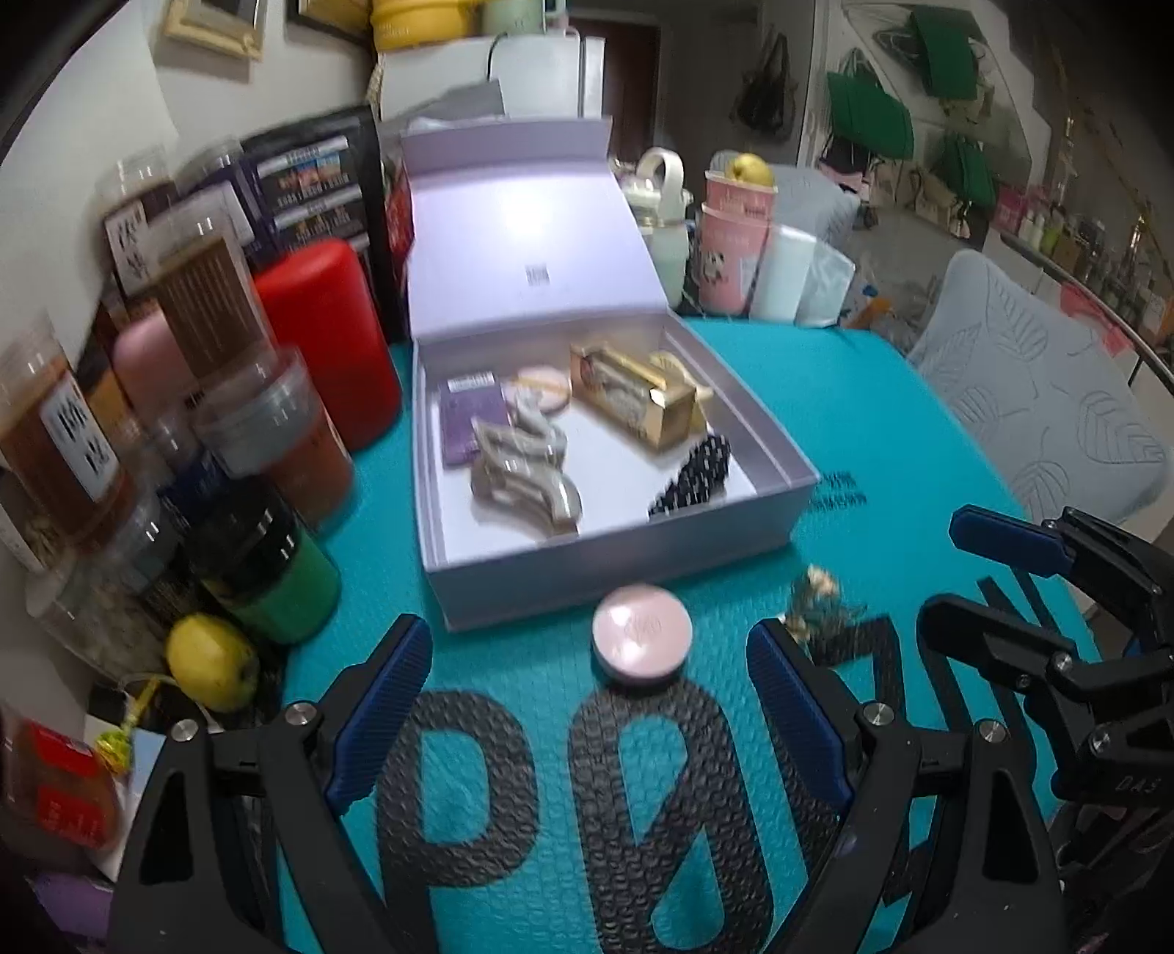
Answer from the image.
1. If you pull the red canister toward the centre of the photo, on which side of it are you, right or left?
right
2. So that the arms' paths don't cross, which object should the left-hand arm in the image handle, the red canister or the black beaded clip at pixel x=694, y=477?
the red canister
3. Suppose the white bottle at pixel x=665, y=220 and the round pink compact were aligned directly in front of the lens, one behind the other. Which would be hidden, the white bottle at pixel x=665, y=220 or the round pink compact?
the white bottle
